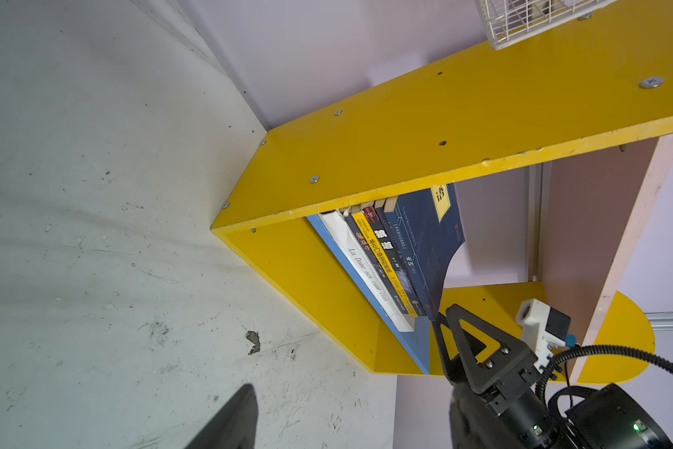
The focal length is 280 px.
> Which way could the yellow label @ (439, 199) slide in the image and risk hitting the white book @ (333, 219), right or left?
left
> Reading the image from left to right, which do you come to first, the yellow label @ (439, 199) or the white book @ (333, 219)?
the white book
